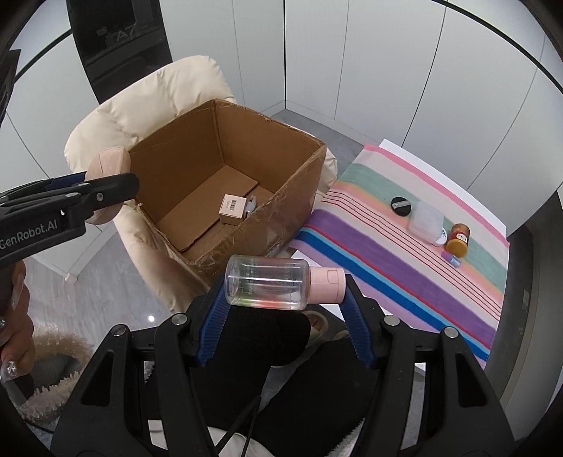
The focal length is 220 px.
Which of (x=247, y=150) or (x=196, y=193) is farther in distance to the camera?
(x=196, y=193)

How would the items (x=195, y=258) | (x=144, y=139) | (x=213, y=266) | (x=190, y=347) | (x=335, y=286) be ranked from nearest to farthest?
(x=190, y=347) → (x=335, y=286) → (x=213, y=266) → (x=144, y=139) → (x=195, y=258)

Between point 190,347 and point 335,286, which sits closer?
point 190,347

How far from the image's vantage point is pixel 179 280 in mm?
340

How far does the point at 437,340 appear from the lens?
0.061m

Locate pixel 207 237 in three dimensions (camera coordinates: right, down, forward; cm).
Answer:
(-17.4, 3.4, 47.5)

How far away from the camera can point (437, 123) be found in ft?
2.648

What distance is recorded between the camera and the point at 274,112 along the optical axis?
145.8 cm

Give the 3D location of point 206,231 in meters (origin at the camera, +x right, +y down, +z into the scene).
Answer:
(-0.177, 0.020, 0.481)

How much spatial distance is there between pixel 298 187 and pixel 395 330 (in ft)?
0.882

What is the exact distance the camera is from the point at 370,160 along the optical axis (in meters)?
0.558

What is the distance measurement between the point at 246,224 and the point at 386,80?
110.4 cm

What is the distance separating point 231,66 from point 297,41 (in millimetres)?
464

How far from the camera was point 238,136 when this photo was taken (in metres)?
0.468

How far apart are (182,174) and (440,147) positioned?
3.890 feet

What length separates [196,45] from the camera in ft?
2.300

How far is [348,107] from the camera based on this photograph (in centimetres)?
114.1
